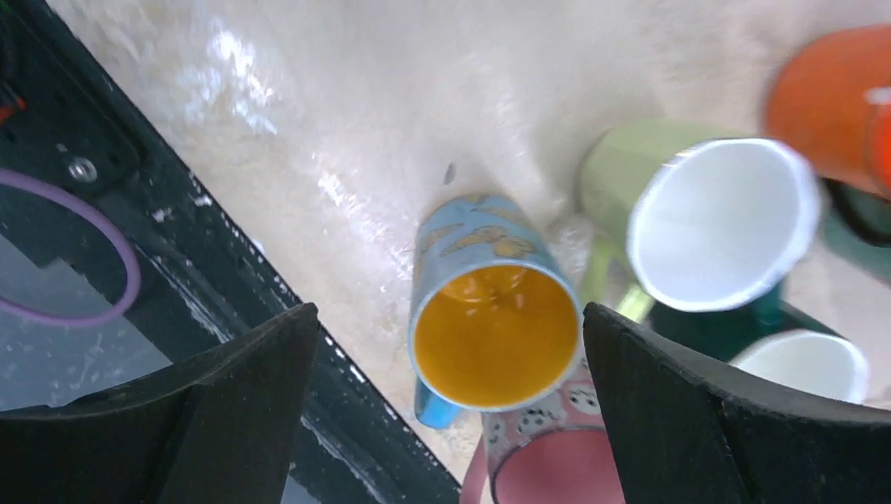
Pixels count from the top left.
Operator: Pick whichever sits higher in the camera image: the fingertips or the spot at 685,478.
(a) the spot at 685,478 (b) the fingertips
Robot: b
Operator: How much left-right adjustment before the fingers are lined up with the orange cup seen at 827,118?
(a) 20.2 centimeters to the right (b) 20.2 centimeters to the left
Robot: a
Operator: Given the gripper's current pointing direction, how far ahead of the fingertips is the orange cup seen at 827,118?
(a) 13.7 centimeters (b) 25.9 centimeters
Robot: a
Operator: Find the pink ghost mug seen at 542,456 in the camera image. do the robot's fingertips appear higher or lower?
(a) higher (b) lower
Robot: a
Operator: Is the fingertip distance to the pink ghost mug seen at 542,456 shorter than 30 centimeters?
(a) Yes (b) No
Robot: a
